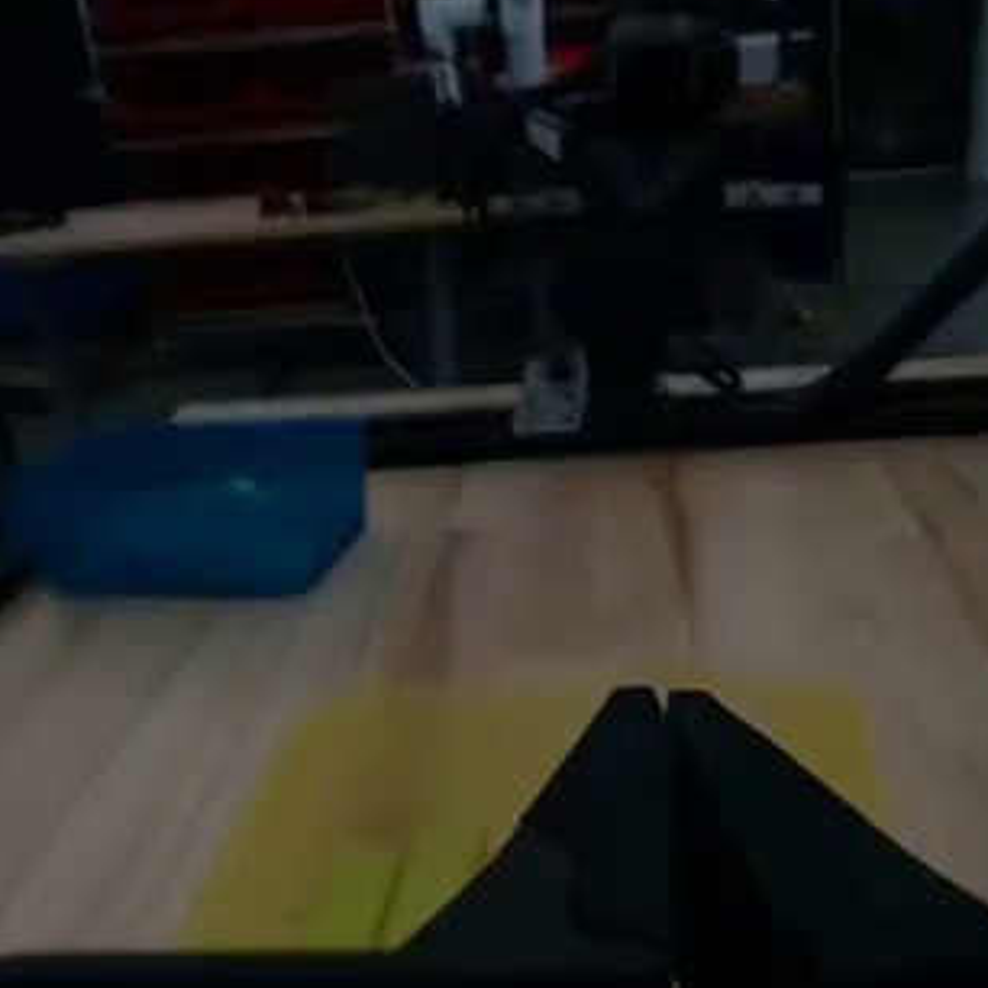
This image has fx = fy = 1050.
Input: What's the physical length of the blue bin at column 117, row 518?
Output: Roughly 19.7 cm.
